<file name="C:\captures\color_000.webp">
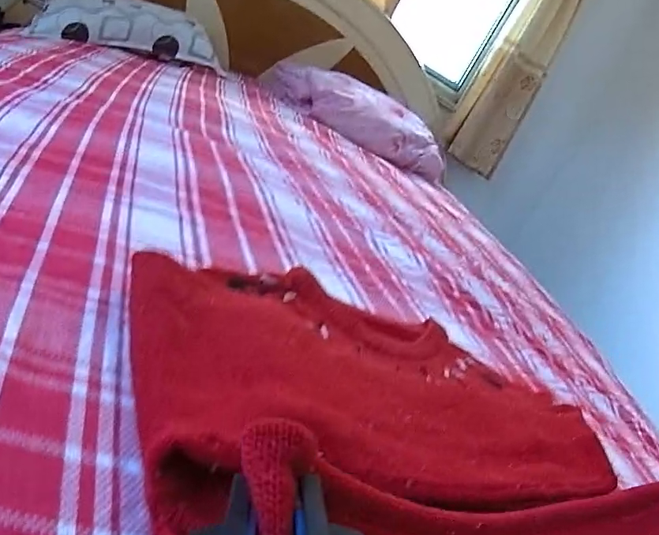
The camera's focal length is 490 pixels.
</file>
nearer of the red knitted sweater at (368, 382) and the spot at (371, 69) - The red knitted sweater at (368, 382).
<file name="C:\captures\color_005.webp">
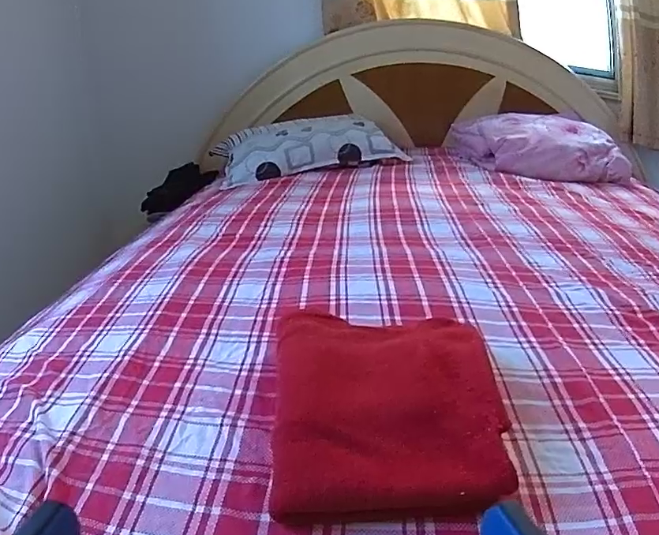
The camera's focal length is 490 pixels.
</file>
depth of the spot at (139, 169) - 2126 millimetres.
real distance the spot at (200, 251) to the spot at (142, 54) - 1522 millimetres.
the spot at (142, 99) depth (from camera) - 2010 millimetres.
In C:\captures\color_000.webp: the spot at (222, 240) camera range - 416 millimetres.
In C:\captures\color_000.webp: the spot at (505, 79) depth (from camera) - 1915 millimetres.
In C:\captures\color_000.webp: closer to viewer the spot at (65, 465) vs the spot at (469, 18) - The spot at (65, 465).
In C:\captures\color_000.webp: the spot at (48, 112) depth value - 507 millimetres.
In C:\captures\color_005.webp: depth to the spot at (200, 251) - 907 millimetres.
